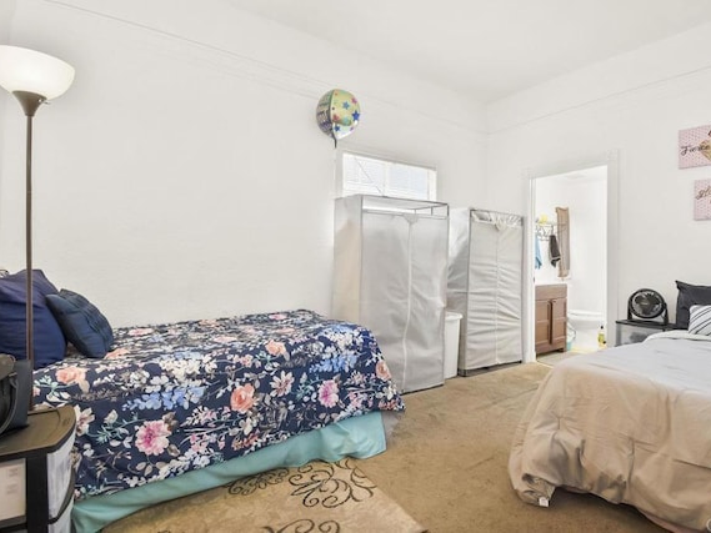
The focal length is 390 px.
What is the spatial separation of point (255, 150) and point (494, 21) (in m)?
2.16

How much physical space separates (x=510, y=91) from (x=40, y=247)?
14.9ft

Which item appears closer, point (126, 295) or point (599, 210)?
point (126, 295)

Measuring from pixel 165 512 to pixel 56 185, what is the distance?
1976mm

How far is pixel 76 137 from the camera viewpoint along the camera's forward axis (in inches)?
98.1

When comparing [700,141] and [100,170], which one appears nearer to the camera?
[100,170]

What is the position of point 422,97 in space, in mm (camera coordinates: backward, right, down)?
(-4089, 709, -1763)

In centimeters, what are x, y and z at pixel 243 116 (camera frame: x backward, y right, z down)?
(-305, -86, -115)

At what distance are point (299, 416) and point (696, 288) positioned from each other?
2.96m

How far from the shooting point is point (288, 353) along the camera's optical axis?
214cm

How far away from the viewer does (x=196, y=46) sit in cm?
285

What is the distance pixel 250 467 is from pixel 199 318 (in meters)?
1.25

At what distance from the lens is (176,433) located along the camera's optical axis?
70.4 inches

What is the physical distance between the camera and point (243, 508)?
1816 millimetres

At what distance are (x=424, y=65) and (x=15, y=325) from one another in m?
3.70

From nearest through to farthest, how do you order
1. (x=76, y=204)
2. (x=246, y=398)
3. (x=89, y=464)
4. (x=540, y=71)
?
(x=89, y=464) → (x=246, y=398) → (x=76, y=204) → (x=540, y=71)

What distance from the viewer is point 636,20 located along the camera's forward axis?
302cm

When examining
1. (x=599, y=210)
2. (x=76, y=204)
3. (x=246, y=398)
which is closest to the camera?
(x=246, y=398)

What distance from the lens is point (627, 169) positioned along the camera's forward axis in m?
3.49

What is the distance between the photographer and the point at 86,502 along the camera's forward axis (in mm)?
1642

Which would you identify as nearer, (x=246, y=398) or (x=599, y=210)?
(x=246, y=398)

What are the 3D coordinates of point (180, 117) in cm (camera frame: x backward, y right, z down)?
(-281, -123, -105)

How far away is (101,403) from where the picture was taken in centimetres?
164
